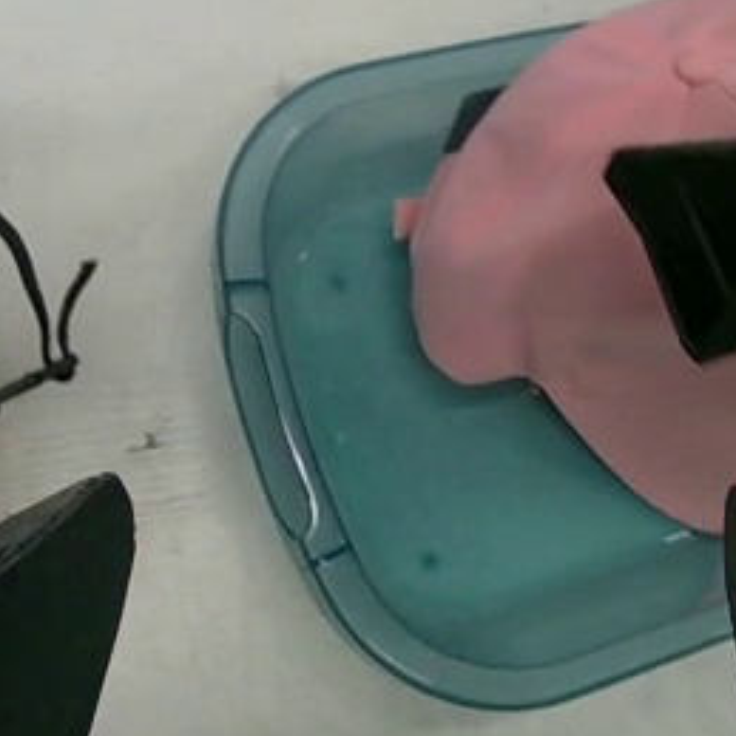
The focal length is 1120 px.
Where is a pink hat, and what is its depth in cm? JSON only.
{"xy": [535, 285], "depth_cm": 41.6}
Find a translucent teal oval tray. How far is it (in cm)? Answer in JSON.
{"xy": [484, 558], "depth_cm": 48.5}
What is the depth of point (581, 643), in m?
0.418
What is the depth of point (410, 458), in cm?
48.5
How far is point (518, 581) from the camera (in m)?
0.488
